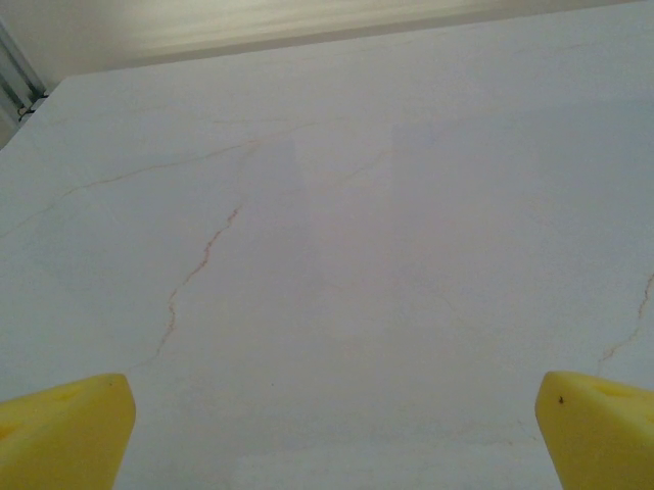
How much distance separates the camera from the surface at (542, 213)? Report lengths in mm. 207 millimetres
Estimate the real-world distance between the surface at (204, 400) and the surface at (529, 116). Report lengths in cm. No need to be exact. 26 centimetres
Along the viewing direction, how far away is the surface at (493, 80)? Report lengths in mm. 299 millimetres
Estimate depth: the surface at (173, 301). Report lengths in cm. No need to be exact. 20 centimetres
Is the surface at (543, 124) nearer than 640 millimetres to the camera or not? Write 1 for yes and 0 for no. 1
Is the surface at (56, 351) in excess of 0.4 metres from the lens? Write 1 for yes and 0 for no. 0
